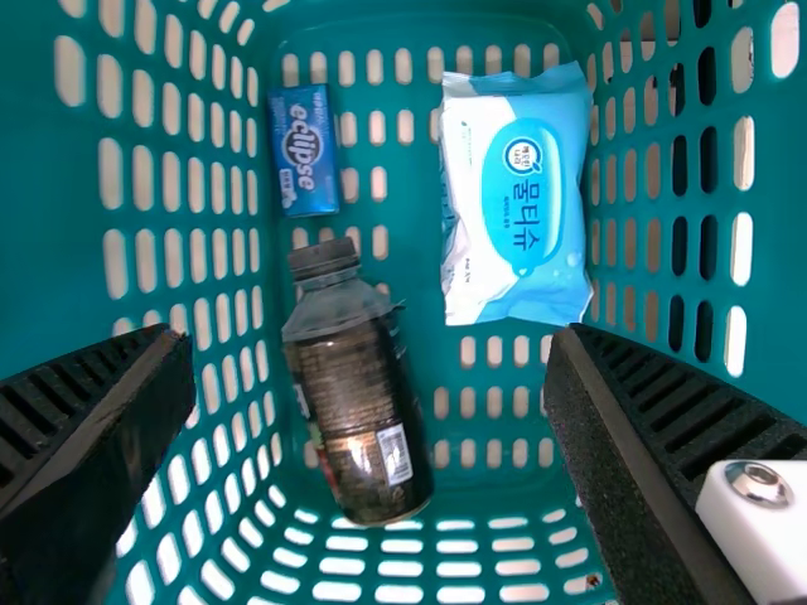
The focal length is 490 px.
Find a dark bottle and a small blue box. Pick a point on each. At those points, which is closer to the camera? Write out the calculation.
Dark bottle: at (359, 391), depth: about 26.9 cm
Small blue box: at (303, 151), depth: about 29.8 cm
Compare the depths: 26.9 < 29.8
Answer: dark bottle
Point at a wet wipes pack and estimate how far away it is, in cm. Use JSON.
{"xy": [520, 195], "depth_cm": 26.5}
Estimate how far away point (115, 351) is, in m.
0.103
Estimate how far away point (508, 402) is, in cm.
33.6
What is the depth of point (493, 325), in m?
0.328
